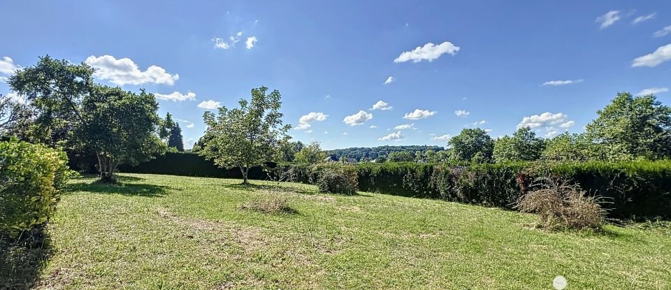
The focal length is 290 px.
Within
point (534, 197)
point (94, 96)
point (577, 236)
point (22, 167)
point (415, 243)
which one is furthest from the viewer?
point (94, 96)

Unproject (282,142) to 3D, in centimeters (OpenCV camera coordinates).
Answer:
(-280, -15, 1565)

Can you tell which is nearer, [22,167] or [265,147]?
[22,167]

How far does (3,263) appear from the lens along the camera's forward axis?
326 cm

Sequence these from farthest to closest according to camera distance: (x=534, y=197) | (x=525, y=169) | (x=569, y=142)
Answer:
(x=569, y=142) > (x=525, y=169) > (x=534, y=197)

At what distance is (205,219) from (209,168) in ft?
59.4

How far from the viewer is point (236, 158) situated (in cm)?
1498

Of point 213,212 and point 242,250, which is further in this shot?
point 213,212

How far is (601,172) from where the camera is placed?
27.8ft

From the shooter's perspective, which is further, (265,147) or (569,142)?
(569,142)

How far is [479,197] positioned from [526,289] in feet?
28.6

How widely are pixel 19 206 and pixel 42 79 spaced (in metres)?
11.2

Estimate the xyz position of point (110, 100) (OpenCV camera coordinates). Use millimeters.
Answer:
(-8953, -1782, 11742)

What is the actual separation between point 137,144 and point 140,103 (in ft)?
6.94

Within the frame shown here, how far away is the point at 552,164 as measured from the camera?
9648 millimetres

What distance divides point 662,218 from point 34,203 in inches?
502

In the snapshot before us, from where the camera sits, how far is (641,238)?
6.30 meters

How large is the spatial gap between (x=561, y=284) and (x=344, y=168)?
36.1 ft

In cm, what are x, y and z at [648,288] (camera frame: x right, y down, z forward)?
(393, 180, 370)

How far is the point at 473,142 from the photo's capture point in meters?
49.0

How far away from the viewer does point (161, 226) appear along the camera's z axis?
529 cm

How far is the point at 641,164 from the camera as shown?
324 inches

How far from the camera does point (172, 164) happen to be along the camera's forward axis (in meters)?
22.9
